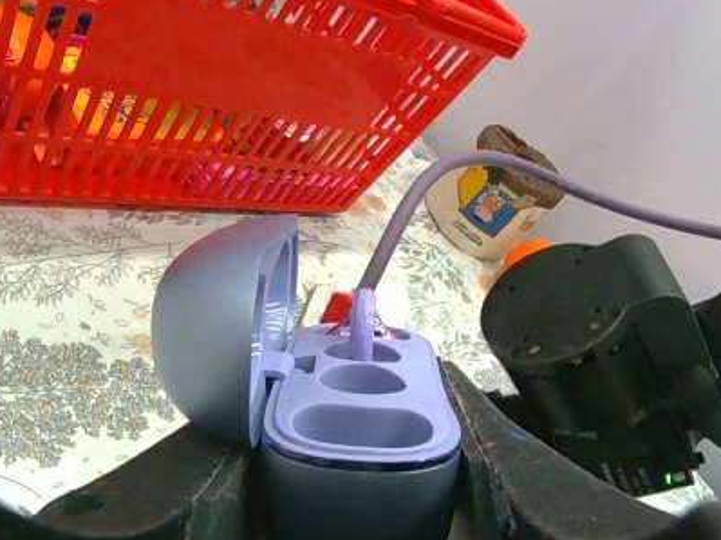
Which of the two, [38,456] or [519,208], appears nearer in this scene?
[38,456]

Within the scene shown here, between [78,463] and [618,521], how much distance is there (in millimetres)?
359

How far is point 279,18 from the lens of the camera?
17.61 inches

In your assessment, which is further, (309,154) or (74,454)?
(309,154)

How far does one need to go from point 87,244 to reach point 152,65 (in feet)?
0.451

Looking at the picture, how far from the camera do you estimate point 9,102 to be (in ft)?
1.334

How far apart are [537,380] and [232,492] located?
7.36 inches

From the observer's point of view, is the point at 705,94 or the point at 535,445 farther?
the point at 705,94

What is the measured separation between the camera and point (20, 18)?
383 millimetres

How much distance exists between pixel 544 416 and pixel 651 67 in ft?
2.213

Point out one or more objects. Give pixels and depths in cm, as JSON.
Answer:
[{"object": "lavender charging case", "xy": [346, 446], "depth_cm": 9.0}]

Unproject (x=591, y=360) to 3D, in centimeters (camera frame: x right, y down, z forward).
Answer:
(8.0, 3.1, 24.3)

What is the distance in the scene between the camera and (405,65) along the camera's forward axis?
550 mm

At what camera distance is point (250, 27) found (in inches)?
17.53

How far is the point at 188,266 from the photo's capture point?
9.2cm

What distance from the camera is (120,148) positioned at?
476 millimetres

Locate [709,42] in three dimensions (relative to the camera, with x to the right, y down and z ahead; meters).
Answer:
(0.382, -0.249, 0.773)

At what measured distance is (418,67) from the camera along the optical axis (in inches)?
21.99
